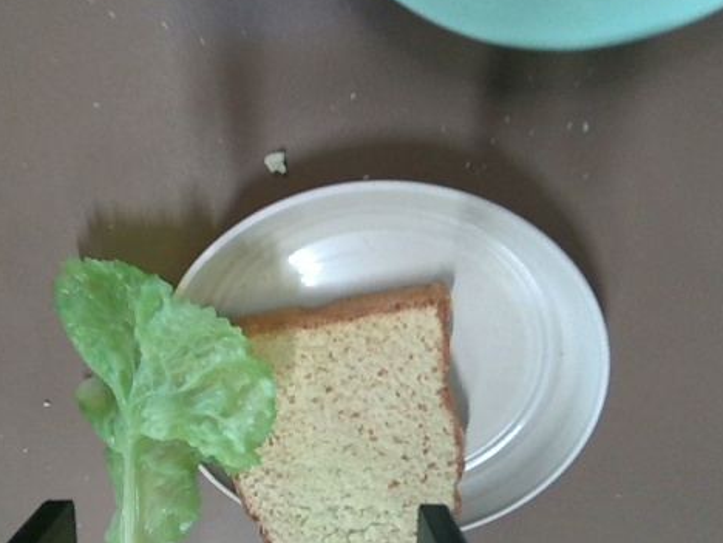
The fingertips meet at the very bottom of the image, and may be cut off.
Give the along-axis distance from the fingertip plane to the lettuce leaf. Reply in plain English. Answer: Roughly 8.9 centimetres.
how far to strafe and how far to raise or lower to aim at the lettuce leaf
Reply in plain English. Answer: 3.7 centimetres left and 1.0 centimetres up should do it.
